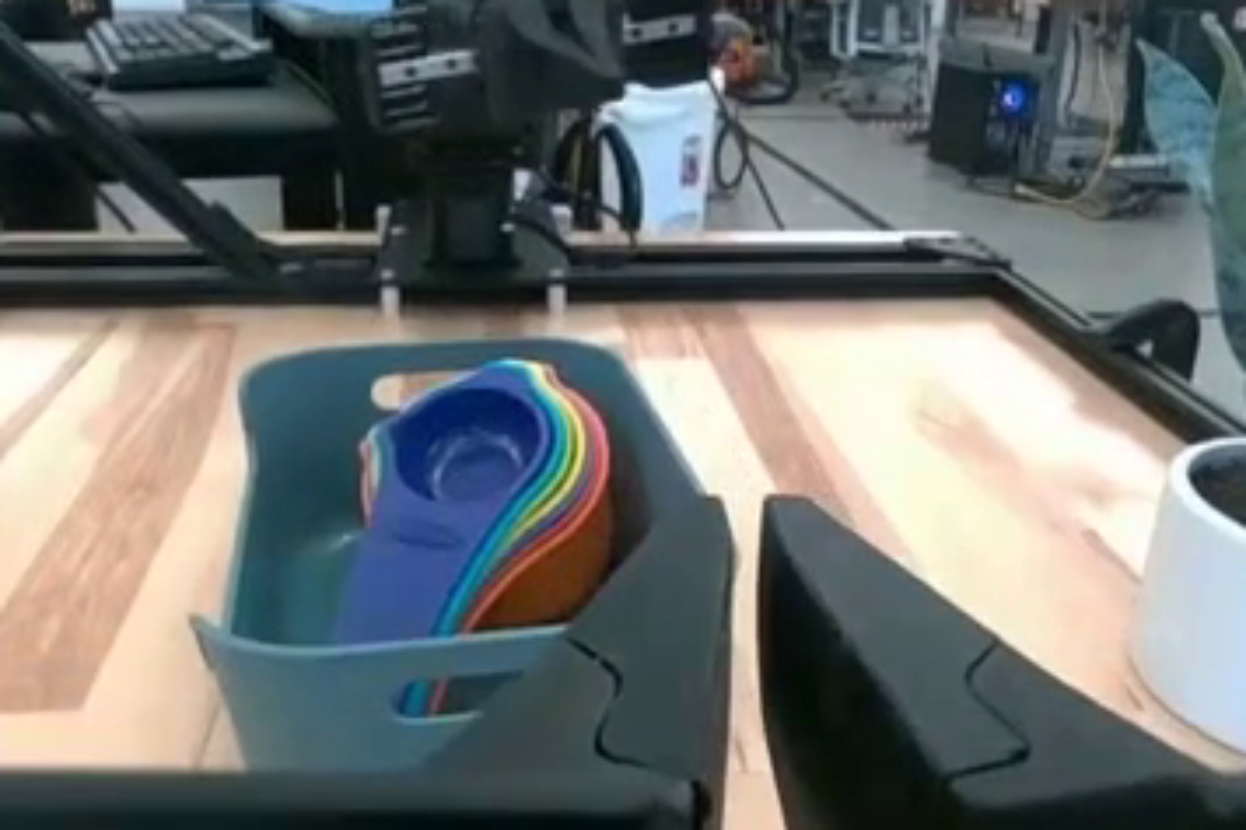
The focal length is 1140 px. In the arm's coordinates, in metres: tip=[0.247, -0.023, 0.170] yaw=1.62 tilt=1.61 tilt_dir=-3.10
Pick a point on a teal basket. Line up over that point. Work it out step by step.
Teal basket: at (309, 691)
Going straight down, the gripper lands: below the picture
Error right in the picture ≈ -0.082 m
Error up in the picture ≈ 0.120 m
Picture right, in the arm's axes = (cos(yaw), sin(yaw)) = (cos(1.62), sin(1.62)) = (-0.049, 0.999)
Picture up, in the arm's axes = (-sin(yaw), cos(yaw)) = (-0.999, -0.049)
Move = error right * picture right + error up * picture up = -0.082 * (-0.049, 0.999) + 0.120 * (-0.999, -0.049) = (-0.116, -0.088) m
Goal = tip + move = (0.247, -0.023) + (-0.116, -0.088) = (0.131, -0.111) m
Length of the move = sqrt((-0.116)^2 + (-0.088)^2) = 0.146 m
Lined up already (within 0.02 m)? 0.146 >= 0.02, so no
